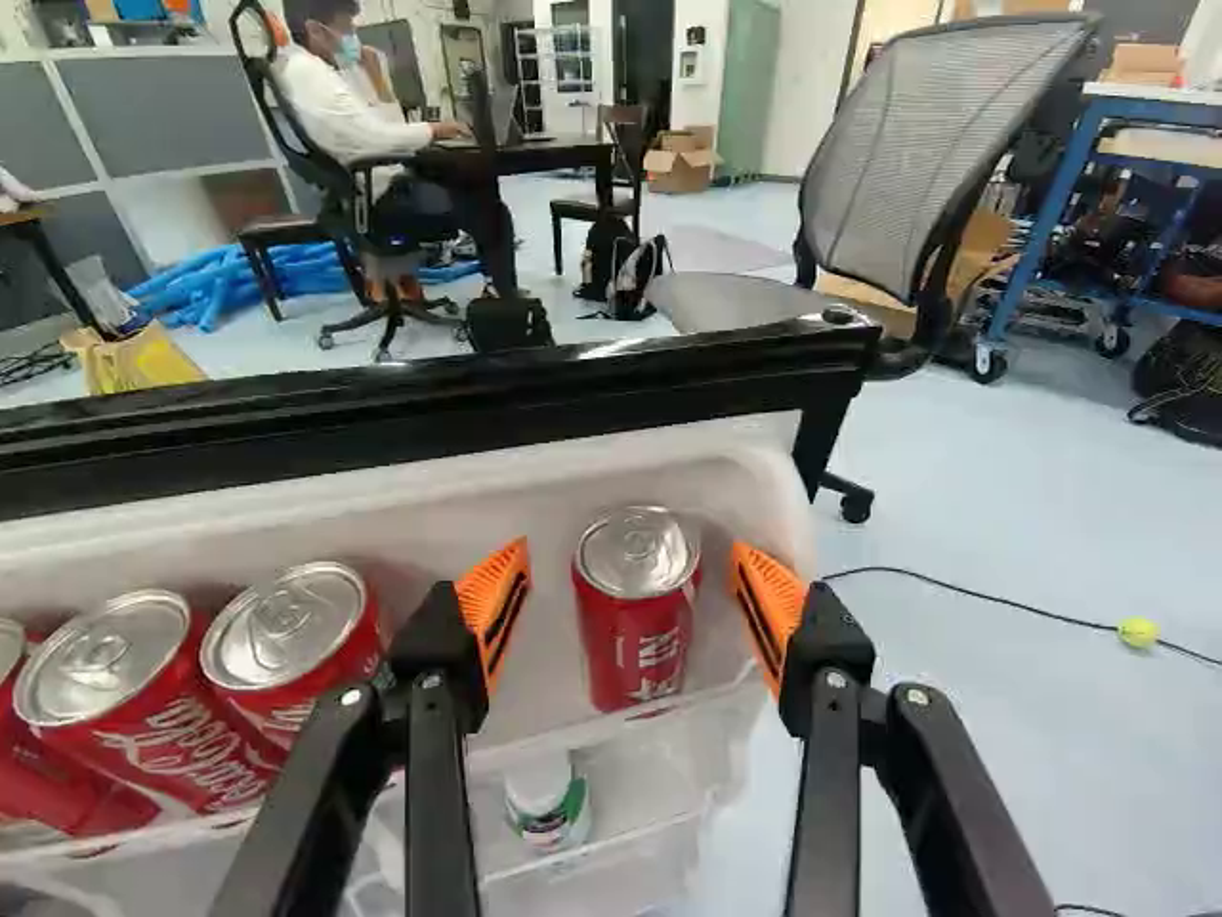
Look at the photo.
(1) which of the white cap and the lone red can does the camera see from farther away
Solution: the white cap
(2) Tell me how long the lone red can is, end to end. In cm, please. A rough figure will do. Don't use digits.
Solution: ten centimetres
(3) Can I get the width of the lone red can (cm)? A rough figure will do. Don't use digits.
Solution: five centimetres
